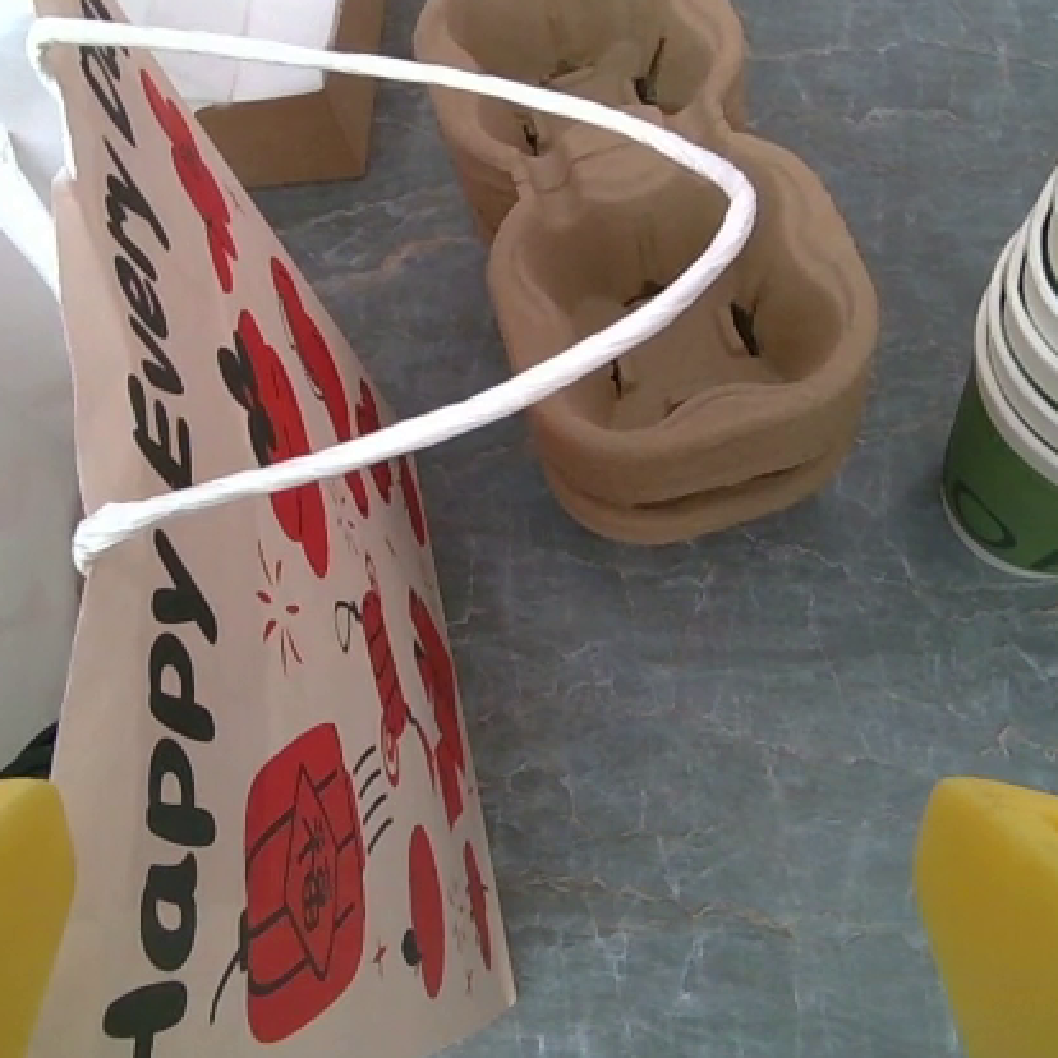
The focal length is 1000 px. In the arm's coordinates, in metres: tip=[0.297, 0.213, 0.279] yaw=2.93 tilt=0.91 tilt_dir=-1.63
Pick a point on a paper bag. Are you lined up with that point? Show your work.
Paper bag: pixel (264, 765)
Where the gripper would land if it went straight down: (646, 888)
Error right in the image ≈ -0.045 m
Error up in the image ≈ 0.013 m
Image right, in the arm's axes = (cos(yaw), sin(yaw)) = (cos(2.93), sin(2.93)) = (-0.978, 0.210)
Image up, in the arm's axes = (-sin(yaw), cos(yaw)) = (-0.210, -0.978)
Move = error right × image right + error up × image up = -0.045 × (-0.978, 0.210) + 0.013 × (-0.210, -0.978) = (0.041, -0.022) m
New position = tip + move = (0.297, 0.213) + (0.041, -0.022) = (0.338, 0.191) m
Distance to move = √(0.041² + (-0.022)²) = 0.047 m
Lined up (within 0.02 m)? 0.047 ≥ 0.02, so no
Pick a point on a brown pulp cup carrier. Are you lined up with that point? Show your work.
Brown pulp cup carrier: pixel (724, 420)
Where the gripper would land if it went straight down: (646, 888)
Error right in the image ≈ 0.035 m
Error up in the image ≈ 0.115 m
Image right, in the arm's axes = (cos(yaw), sin(yaw)) = (cos(2.93), sin(2.93)) = (-0.978, 0.210)
Image up, in the arm's axes = (-sin(yaw), cos(yaw)) = (-0.210, -0.978)
Move = error right × image right + error up × image up = 0.035 × (-0.978, 0.210) + 0.115 × (-0.210, -0.978) = (-0.058, -0.105) m
New position = tip + move = (0.297, 0.213) + (-0.058, -0.105) = (0.239, 0.108) m
Distance to move = √((-0.058)² + (-0.105)²) = 0.120 m
Lined up (within 0.02 m)? 0.120 ≥ 0.02, so no
